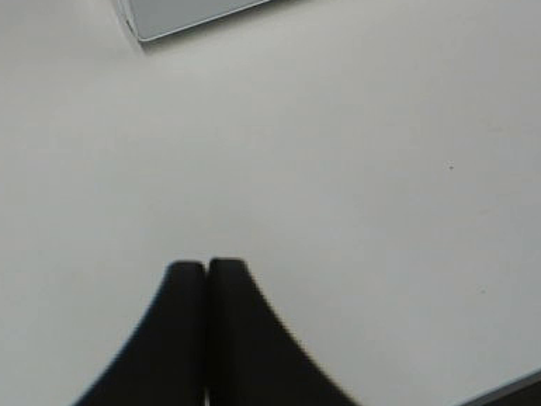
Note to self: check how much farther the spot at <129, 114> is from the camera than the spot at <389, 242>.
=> 7.2 cm
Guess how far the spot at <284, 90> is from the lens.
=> 48.6 cm
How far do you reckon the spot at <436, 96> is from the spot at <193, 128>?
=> 16.5 cm
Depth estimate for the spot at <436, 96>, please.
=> 47.3 cm
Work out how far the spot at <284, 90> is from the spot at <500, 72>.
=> 14.5 cm
